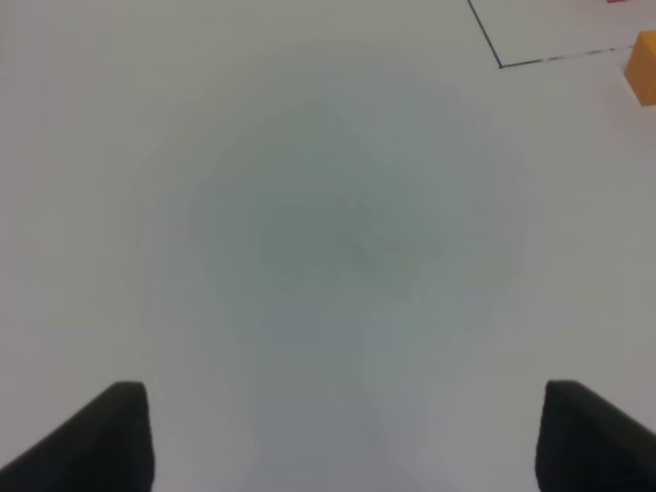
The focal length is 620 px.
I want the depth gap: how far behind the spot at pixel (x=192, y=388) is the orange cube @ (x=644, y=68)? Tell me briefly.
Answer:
109 mm, approximately.
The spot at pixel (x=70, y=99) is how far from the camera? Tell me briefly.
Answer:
The spot at pixel (x=70, y=99) sits about 529 mm away.
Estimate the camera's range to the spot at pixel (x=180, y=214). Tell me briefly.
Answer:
The camera is 451 mm from the spot at pixel (x=180, y=214).
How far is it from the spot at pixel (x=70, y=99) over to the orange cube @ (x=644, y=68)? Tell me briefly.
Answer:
Approximately 462 mm.
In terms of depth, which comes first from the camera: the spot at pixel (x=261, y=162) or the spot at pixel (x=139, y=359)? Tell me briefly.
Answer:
Going with the spot at pixel (x=139, y=359).
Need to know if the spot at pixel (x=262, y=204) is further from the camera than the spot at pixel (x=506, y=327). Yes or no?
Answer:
Yes
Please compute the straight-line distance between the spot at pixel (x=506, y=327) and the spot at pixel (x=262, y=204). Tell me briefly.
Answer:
My estimate is 188 mm.
